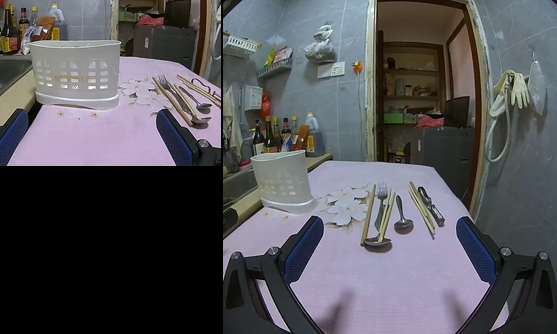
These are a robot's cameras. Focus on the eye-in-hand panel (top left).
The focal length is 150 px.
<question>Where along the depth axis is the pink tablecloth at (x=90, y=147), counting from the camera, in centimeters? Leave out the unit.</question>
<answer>19.8</answer>
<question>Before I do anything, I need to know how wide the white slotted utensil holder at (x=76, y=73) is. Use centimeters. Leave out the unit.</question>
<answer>17.7</answer>
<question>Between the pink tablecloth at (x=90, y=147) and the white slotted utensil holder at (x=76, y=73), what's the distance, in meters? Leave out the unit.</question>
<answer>0.136</answer>
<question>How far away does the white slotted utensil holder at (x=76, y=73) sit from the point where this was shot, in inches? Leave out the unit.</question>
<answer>11.1</answer>
